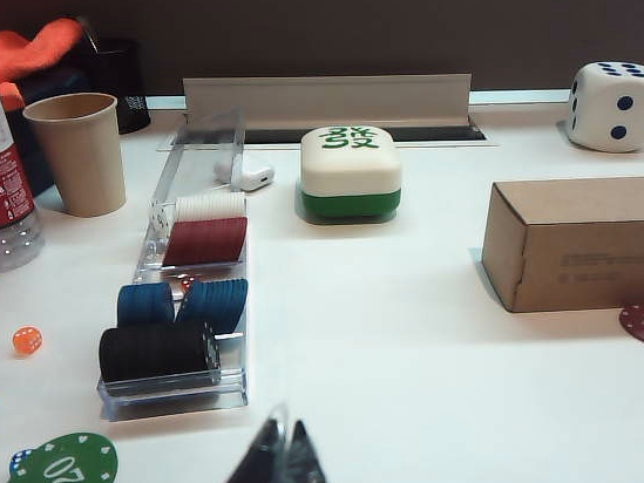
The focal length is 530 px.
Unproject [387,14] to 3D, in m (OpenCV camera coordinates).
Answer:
(0.083, -0.286, 0.664)

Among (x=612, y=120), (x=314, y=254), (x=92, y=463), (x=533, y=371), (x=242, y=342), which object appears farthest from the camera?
(x=612, y=120)

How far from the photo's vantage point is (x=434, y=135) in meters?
0.640

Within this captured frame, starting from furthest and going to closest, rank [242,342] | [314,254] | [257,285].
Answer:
[314,254]
[257,285]
[242,342]

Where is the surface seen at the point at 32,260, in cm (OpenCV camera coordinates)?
(-22.5, 1.5, 42.2)

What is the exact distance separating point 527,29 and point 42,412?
2.202 ft

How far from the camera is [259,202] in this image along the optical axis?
0.500 m

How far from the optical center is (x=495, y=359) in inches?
12.51

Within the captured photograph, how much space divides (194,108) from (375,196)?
357 millimetres

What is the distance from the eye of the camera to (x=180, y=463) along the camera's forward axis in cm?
26.5

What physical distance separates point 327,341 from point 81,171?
269mm

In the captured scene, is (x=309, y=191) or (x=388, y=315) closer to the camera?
(x=388, y=315)

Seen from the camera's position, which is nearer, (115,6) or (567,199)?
(567,199)

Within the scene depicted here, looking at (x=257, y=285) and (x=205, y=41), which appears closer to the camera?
(x=257, y=285)

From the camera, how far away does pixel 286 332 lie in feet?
1.129

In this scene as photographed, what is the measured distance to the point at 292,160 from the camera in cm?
58.5

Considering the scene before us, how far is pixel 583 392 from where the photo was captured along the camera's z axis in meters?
0.295

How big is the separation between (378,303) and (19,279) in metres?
0.265

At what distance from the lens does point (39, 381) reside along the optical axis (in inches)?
12.38

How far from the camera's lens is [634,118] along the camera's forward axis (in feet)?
1.827

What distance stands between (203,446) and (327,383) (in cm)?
7.4

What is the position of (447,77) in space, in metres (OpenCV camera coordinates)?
(0.160, -0.209, 0.672)

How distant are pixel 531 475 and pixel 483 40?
0.579 metres
